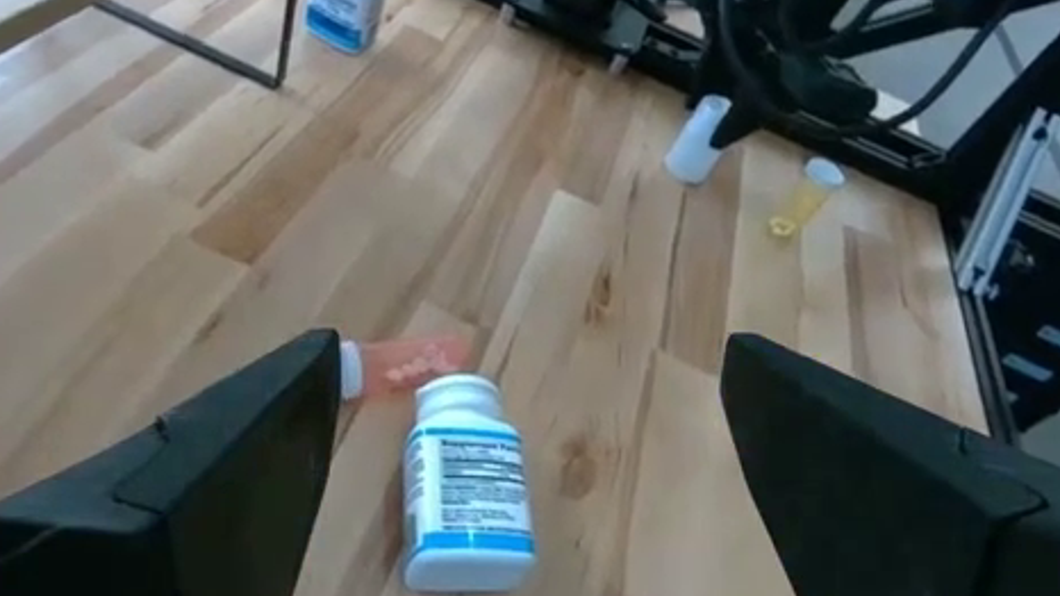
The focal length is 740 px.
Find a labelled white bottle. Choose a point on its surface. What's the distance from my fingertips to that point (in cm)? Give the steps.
Where the fingertips would meet: at (548, 369), depth ≈ 11.0 cm
Labelled white bottle: at (690, 162), depth ≈ 55.0 cm
Forward = object depth - fingertip depth = 55.0 - 11.0 = 44.0 cm
Right of the fingertips ≈ 14.7 cm
Down from the fingertips ≈ -7.7 cm
Total distance = sqrt(forward^2 + right^2 + down^2) = sqrt(44.0^2 + 14.7^2 + (-7.7)^2) = 47.0 cm
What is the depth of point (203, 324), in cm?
35.8
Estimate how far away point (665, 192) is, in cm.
54.4
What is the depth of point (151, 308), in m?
0.356
